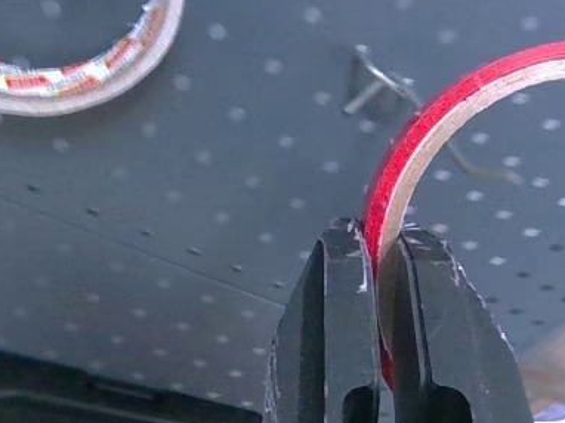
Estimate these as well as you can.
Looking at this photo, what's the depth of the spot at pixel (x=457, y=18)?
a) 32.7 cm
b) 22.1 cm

b)

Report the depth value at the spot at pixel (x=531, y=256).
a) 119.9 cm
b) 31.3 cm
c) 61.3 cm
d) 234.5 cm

b)

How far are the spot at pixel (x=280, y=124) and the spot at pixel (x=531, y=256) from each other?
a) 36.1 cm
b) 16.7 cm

b)

